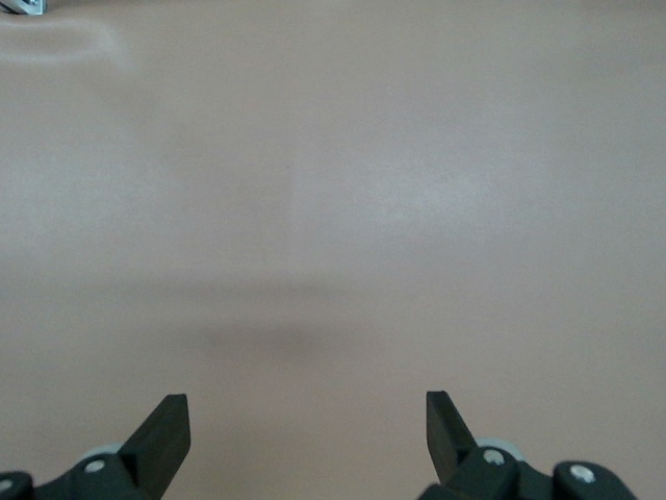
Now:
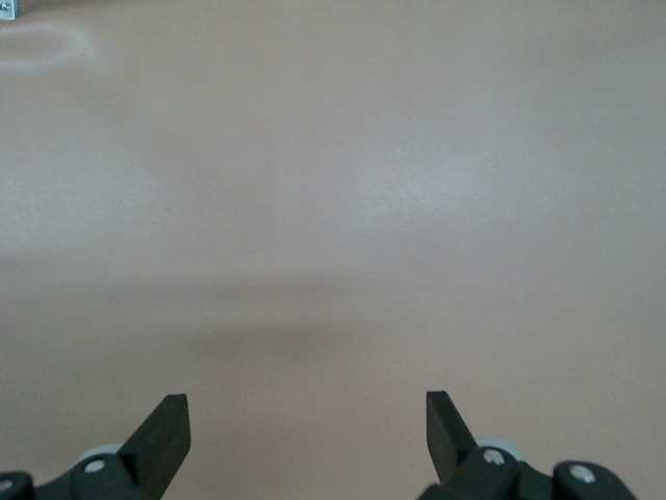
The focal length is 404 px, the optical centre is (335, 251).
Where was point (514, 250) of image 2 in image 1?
[527, 262]
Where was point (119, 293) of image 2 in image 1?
[132, 289]
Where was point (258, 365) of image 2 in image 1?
[268, 366]
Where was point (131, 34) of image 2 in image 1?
[156, 33]
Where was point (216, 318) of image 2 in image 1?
[229, 318]
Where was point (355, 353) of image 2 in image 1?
[365, 358]
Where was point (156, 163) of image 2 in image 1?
[175, 161]
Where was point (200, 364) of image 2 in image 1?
[210, 363]
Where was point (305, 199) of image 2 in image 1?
[322, 203]
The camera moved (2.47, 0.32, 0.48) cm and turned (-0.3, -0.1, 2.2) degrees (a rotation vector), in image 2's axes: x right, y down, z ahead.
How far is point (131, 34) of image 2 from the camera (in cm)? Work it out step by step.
Match in image 1: (156, 33)
Lens distortion: small
With the camera's turn undone = (156, 33) rotated by (0.3, 0.1, -2.2) degrees = (148, 37)
Parallax in x = 148 - 131 = 17 px
Pixels from centre = 148 - 335 = -187 px
Depth = (focal length * move right - pixels from centre * move ahead) / parallax = (404 * 2.47 - (-187) * 0.48) / 17 = (997.88 - (-89.76)) / 17 = 1087.64 / 17 = 64.0 cm
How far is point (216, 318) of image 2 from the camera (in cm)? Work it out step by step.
Match in image 1: (229, 318)
Lens distortion: small
With the camera's turn undone = (229, 318) rotated by (0.3, 0.1, -2.2) degrees = (232, 320)
Parallax in x = 232 - 216 = 16 px
Pixels from centre = 232 - 335 = -103 px
Depth = (focal length * move right - pixels from centre * move ahead) / parallax = (404 * 2.47 - (-103) * 0.48) / 16 = (997.88 - (-49.44)) / 16 = 1047.32 / 16 = 65.5 cm
